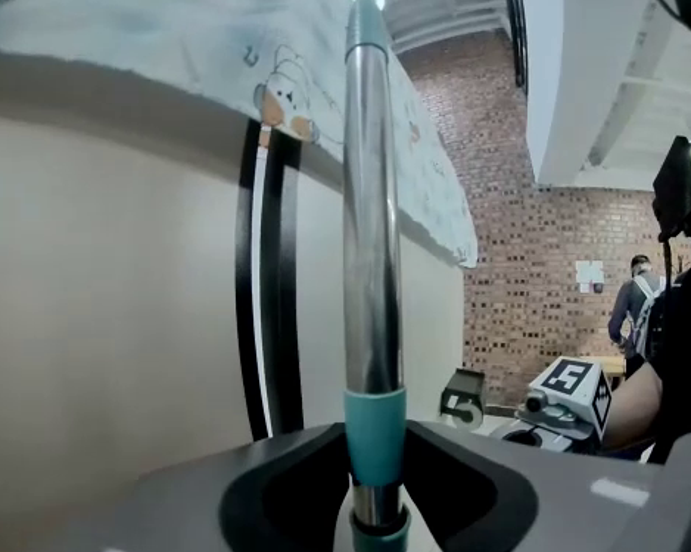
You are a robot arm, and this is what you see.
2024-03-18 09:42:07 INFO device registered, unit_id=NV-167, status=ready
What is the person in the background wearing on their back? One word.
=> Backpack
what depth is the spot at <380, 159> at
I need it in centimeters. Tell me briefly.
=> The spot at <380, 159> is at a depth of 9.3 cm.
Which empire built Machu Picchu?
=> Machu Picchu was built by the Inca Empire.
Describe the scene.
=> A shiny metal pole with teal fittings is held upright between black gripper fingers in front of a pale panel with dark vertical strips. A light cloth with cartoon prints hangs along the top of the panel. To the right are a brick wall, a device with black-and-white markers, and a person facing away.
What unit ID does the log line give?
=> NV-167
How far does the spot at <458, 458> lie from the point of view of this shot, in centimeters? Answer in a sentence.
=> The spot at <458, 458> lies at roughly 5.0 cm from the camera.
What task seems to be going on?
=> Gripping or handling a metal pole
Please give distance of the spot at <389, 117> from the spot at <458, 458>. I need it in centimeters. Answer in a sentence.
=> The Euclidean distance from the spot at <389, 117> to the spot at <458, 458> measures 14.6 cm.
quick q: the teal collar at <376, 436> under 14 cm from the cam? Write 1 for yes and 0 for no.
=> 1
